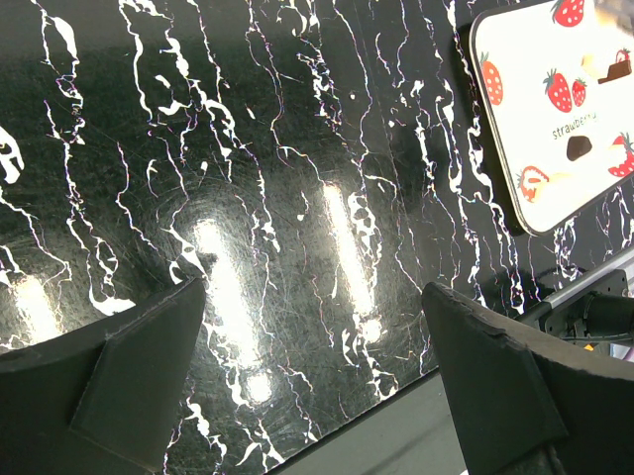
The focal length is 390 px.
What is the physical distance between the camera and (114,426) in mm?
85

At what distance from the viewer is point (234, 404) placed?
31.1 centimetres

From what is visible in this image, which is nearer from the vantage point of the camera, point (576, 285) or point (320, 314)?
point (320, 314)

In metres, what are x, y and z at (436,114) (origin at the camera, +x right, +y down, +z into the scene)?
(0.125, -0.135, 0.408)

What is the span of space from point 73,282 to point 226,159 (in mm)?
140

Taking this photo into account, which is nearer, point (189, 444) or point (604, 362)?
point (604, 362)

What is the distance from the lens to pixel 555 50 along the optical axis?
1.620ft

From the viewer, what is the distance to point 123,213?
274 millimetres

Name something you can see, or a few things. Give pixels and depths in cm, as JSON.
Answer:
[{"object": "tray", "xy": [515, 148], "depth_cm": 45.8}]

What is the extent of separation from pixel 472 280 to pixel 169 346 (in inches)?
15.12

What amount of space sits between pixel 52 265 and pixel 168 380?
19.4 centimetres

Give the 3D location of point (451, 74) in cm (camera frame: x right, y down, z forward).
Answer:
(14.4, -18.1, 41.7)

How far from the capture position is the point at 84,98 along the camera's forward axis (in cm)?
26.3

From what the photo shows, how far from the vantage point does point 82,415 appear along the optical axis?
0.242ft

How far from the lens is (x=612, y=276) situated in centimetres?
54.8

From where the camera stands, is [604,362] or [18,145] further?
[18,145]

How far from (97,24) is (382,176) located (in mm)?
259

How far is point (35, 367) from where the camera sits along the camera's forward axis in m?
0.062
